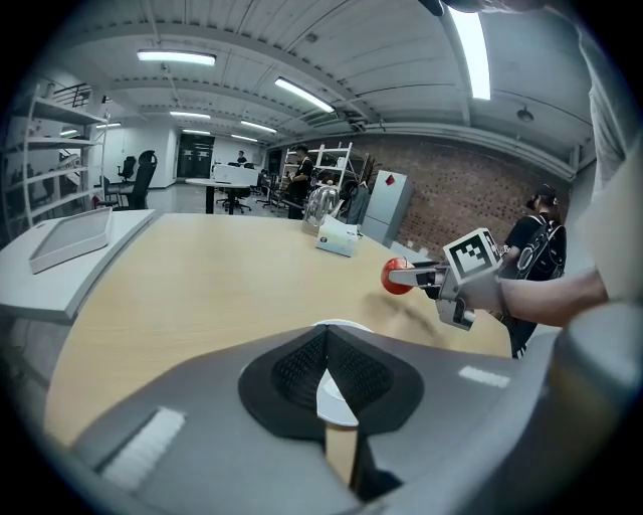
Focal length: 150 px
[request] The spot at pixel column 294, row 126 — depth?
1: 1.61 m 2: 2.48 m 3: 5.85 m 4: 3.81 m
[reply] 4
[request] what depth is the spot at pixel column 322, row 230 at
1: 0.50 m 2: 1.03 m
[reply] 1
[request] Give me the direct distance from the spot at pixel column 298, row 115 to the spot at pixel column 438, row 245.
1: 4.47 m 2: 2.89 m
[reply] 1
